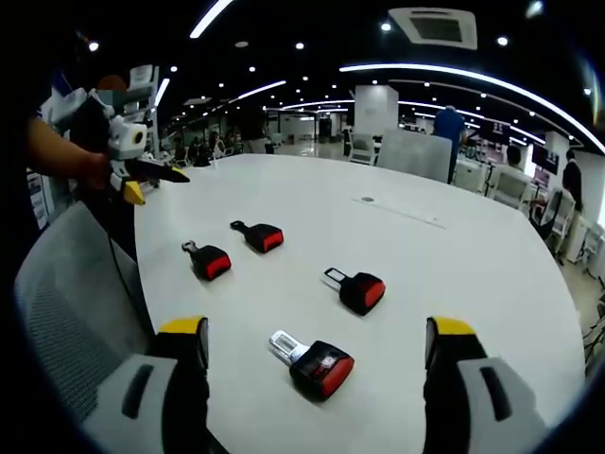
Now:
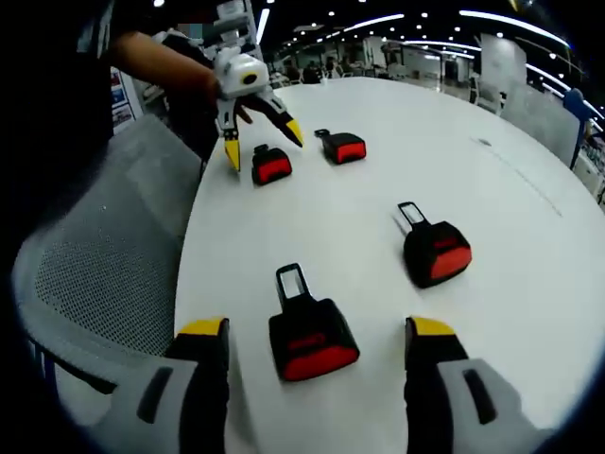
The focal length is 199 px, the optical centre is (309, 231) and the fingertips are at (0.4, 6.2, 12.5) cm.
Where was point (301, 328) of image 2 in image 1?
[314, 361]
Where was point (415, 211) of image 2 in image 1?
[337, 273]
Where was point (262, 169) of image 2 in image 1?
[209, 268]
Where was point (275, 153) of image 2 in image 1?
[211, 251]
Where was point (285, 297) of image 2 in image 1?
[286, 354]
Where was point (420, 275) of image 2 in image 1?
[359, 308]
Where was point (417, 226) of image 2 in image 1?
[343, 282]
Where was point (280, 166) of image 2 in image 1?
[222, 263]
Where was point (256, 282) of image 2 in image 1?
[254, 355]
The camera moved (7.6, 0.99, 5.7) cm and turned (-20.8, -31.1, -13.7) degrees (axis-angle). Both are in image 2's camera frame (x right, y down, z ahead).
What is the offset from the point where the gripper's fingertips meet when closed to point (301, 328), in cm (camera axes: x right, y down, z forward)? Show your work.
Match in image 1: (314, 361)
Lens distortion: too large to triangulate
Depth: about 10.6 cm
Right of the camera: about -0.5 cm
Down from the camera: about 5.6 cm
From the fingertips = (right, down, depth) - fingertips = (-0.5, 5.6, 10.6) - (0.4, 6.2, 12.5) = (-0.9, -0.6, -1.9) cm
If I closed now, would that point be between the fingertips? yes
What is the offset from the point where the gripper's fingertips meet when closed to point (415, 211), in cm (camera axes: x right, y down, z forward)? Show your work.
Match in image 1: (337, 273)
Lens distortion: too large to triangulate
Depth: about 17.8 cm
Right of the camera: about 10.6 cm
Down from the camera: about -2.0 cm
From the fingertips = (right, down, depth) - fingertips = (10.6, -2.0, 17.8) - (0.4, 6.2, 12.5) = (10.2, -8.2, 5.3) cm
If I closed now, would that point be between the fingertips? no
